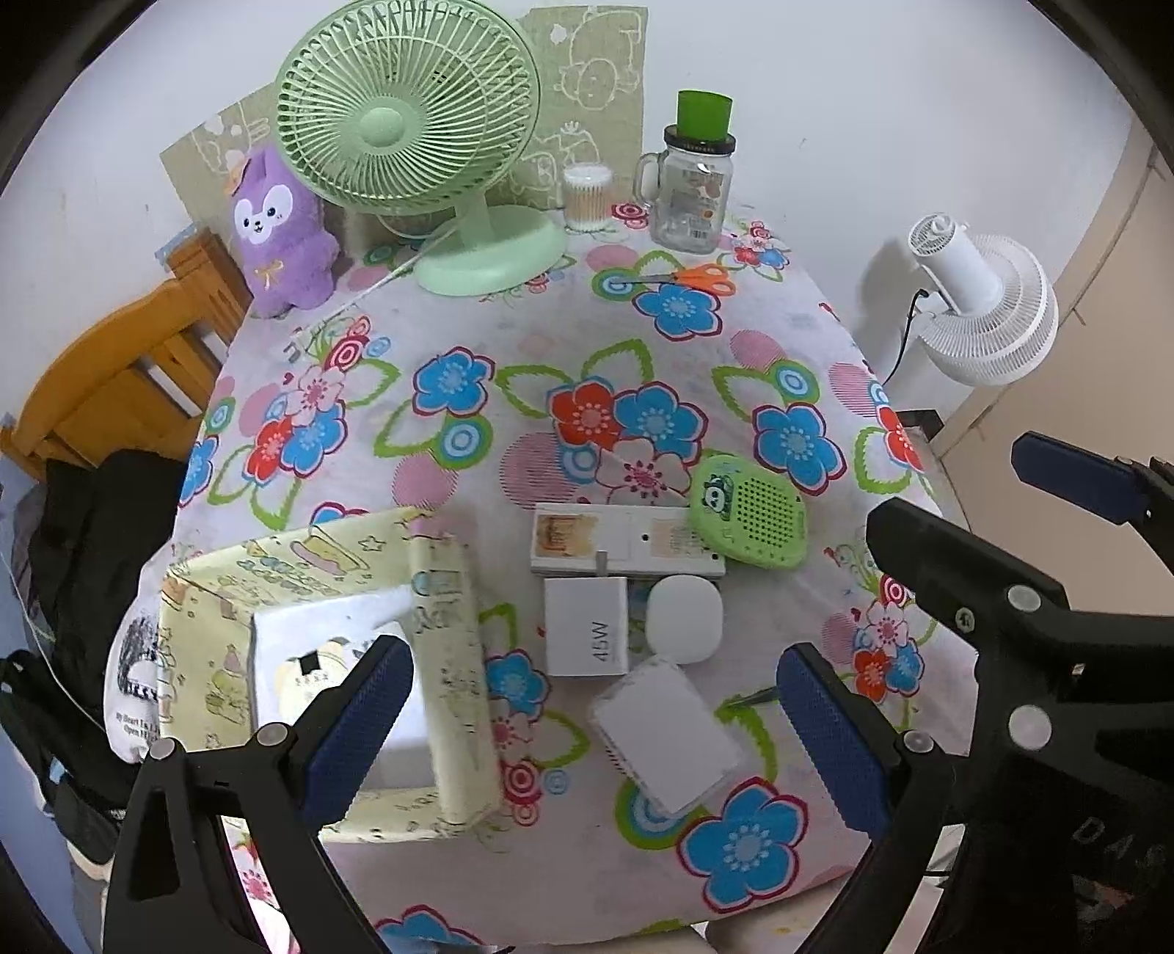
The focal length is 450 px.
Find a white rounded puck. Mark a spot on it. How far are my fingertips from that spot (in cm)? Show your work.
Where the fingertips would meet: pixel (590, 629), depth: about 13.1 cm
White rounded puck: pixel (683, 618), depth: about 26.2 cm
Ahead = object depth - fingertip depth = 26.2 - 13.1 = 13.1 cm
Right of the fingertips: about 5.5 cm
Down from the fingertips: about 2.9 cm
Straight-line distance = sqrt(ahead^2 + right^2 + down^2) = sqrt(13.1^2 + 5.5^2 + 2.9^2) = 14.5 cm
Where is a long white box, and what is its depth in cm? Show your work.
Pixel: (624, 539)
Opposite edges: (531, 539), (701, 541)
Size in the image = sqrt((701 - 531)^2 + (541 - 539)^2) = 170 px
Real size: about 10.6 cm
Depth = focal length * real size / size in the image = 450 * 10.6 / 170 = 28.1 cm
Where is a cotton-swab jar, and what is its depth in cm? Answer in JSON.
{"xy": [588, 194], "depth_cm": 41.2}
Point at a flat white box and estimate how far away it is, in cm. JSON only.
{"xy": [665, 743], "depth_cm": 21.5}
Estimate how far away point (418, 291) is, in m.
0.42
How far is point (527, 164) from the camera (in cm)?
42.7
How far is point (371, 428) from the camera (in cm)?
34.5
